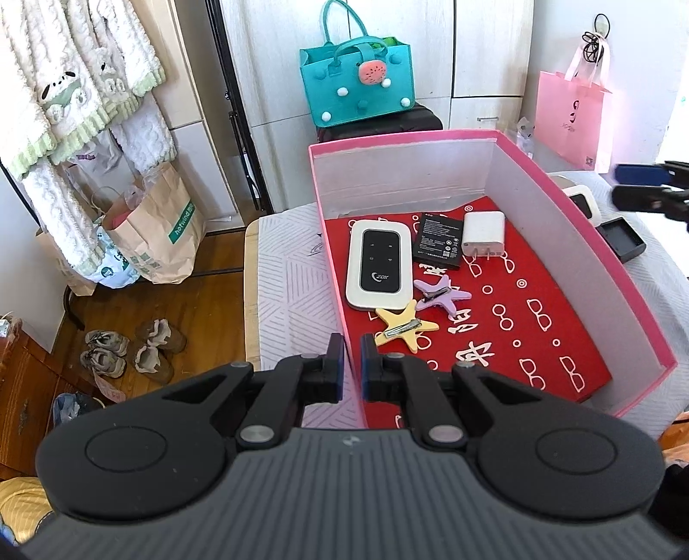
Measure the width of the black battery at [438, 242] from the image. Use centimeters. Approximately 4.6 centimeters
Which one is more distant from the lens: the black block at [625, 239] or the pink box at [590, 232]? The black block
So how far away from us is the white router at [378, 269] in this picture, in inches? Approximately 11.3 inches
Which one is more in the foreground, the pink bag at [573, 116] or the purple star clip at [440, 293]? The purple star clip
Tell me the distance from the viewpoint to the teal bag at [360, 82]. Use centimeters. Approximately 73.1 centimeters
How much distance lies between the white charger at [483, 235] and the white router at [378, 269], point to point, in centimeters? Approximately 10.7 centimeters
